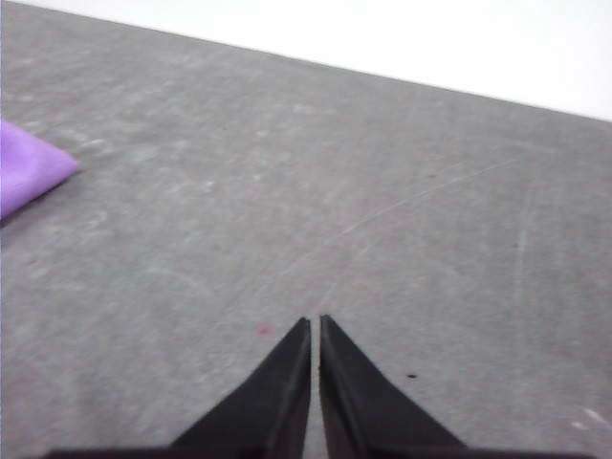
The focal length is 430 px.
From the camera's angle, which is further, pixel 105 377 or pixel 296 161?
pixel 296 161

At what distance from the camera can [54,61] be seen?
1.829 ft

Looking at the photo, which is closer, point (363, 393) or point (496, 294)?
point (363, 393)

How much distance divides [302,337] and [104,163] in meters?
0.341

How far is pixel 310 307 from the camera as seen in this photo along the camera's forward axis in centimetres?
28.0

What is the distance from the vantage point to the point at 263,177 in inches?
15.67

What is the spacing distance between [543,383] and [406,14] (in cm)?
54.8

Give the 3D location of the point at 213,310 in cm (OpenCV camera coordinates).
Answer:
(-6.2, 5.1, 26.8)

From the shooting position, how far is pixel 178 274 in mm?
288

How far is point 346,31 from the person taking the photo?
2.169ft

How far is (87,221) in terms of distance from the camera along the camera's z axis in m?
0.319

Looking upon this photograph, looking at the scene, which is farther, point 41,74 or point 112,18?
point 112,18

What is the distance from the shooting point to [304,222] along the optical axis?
1.153ft

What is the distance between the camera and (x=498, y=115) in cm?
60.2

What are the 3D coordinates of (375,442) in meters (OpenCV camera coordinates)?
(0.009, 0.033, 0.068)

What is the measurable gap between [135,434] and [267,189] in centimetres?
22.6

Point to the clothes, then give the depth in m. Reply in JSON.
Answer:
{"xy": [30, 166], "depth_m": 0.317}

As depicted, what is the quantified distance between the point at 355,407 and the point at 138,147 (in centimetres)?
39.2
